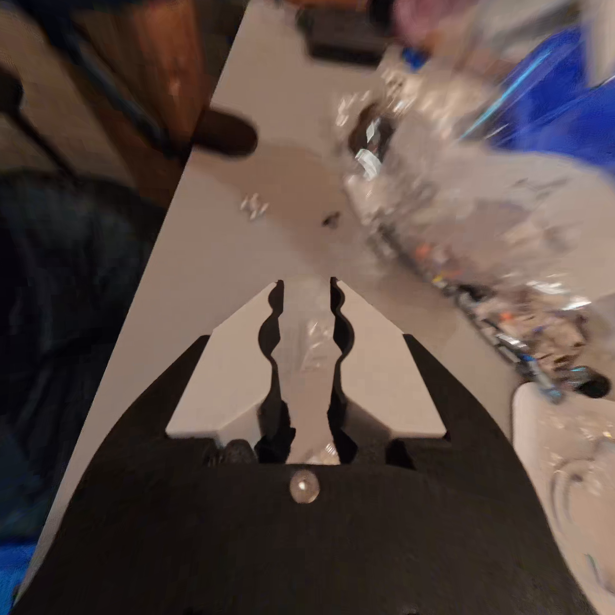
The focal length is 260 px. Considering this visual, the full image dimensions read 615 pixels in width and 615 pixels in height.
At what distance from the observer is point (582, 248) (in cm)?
16.6

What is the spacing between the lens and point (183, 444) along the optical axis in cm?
6.0

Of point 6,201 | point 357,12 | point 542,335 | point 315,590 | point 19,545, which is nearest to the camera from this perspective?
point 315,590

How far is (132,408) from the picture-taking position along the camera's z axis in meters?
0.067

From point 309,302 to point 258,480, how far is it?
22.5 centimetres

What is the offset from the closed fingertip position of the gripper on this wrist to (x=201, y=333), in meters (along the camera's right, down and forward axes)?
(-0.101, 0.039, 0.092)

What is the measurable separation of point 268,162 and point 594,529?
0.520 m

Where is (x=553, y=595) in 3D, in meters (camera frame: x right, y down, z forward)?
(0.038, 0.044, 0.040)

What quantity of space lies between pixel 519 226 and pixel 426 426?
0.195m

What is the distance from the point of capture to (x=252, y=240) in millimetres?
276

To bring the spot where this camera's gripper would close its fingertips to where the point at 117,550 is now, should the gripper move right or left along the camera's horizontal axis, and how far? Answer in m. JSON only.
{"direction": "left", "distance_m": 0.031}

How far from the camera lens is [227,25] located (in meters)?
1.246

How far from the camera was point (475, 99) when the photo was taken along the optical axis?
0.377 metres

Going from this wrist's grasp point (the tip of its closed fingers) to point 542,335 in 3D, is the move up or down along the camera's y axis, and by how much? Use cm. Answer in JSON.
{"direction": "down", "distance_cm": 4.6}

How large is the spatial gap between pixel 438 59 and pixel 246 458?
0.577m

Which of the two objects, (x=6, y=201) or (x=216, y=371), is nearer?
(x=216, y=371)

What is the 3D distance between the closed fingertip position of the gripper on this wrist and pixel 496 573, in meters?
0.129

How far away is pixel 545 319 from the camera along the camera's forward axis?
285 millimetres

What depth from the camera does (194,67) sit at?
496mm

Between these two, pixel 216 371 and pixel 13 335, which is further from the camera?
pixel 13 335

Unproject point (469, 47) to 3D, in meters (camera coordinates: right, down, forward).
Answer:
(0.230, -0.367, 0.365)

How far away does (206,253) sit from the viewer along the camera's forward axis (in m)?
0.263

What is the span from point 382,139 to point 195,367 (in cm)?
33.4

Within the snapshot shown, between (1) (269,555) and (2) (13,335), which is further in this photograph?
(2) (13,335)

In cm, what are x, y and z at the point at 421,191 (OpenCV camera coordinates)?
(9.1, -9.3, 20.7)

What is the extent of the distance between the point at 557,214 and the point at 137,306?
1.097 feet

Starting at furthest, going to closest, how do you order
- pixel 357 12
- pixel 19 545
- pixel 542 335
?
pixel 19 545
pixel 357 12
pixel 542 335
